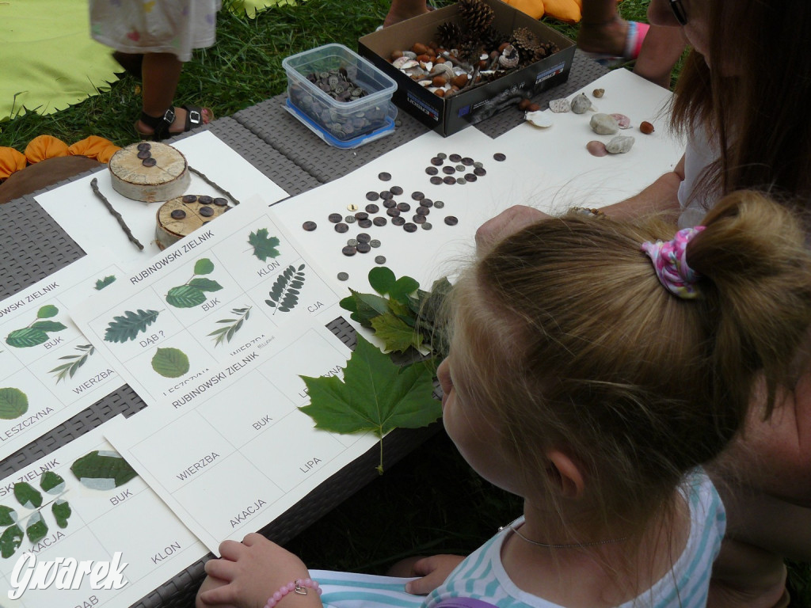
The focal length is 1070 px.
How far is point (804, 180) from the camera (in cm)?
113.7
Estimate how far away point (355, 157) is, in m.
1.53
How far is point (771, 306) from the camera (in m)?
0.91
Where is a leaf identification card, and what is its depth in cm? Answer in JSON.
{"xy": [204, 303], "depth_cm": 130.3}
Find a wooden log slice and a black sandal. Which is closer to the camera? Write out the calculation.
Wooden log slice: at (149, 172), depth ≈ 139.9 cm
Black sandal: at (169, 120), depth ≈ 190.8 cm
Depths: 139.9 < 190.8
Answer: wooden log slice
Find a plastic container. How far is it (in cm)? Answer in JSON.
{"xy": [343, 85], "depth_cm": 155.9}
